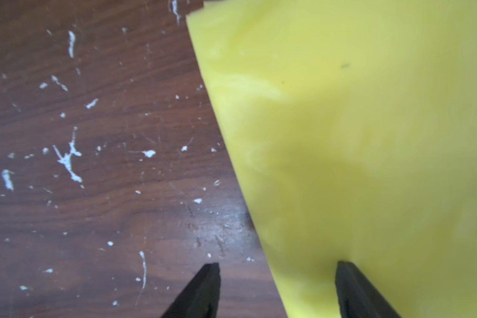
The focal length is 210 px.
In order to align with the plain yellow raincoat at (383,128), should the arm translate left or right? Pretty sure it's right.
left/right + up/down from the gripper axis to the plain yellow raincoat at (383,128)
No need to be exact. The gripper should go 4 cm right and 6 cm up.
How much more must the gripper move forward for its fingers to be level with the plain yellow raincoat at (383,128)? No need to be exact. 2 cm in the pointing direction.
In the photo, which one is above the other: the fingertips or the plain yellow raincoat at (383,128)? In the photo, the plain yellow raincoat at (383,128) is above the fingertips.
